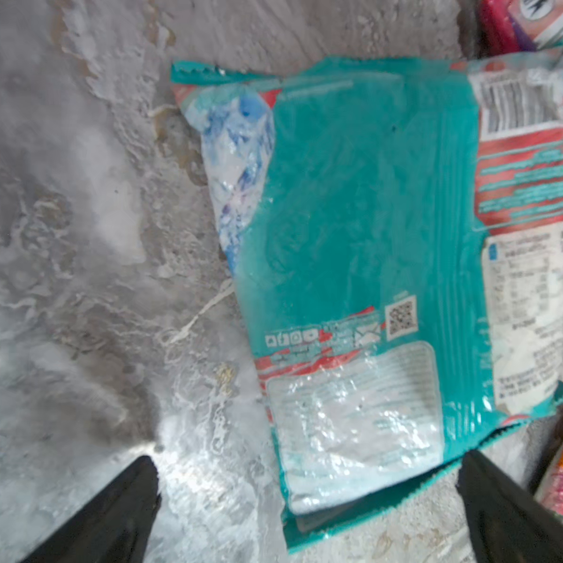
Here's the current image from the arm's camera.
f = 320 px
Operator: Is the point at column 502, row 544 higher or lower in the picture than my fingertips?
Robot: In the picture, the point at column 502, row 544 appears lower than the fingertips.
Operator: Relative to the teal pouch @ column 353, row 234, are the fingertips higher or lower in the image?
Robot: In the image, the fingertips appear lower than the teal pouch @ column 353, row 234.
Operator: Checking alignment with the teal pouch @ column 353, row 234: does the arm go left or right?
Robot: The answer is right.
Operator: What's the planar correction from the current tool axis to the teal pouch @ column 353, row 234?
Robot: Shift 12 mm to the right and 61 mm up.
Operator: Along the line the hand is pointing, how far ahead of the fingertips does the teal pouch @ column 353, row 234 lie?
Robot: 23 mm from the fingertips.
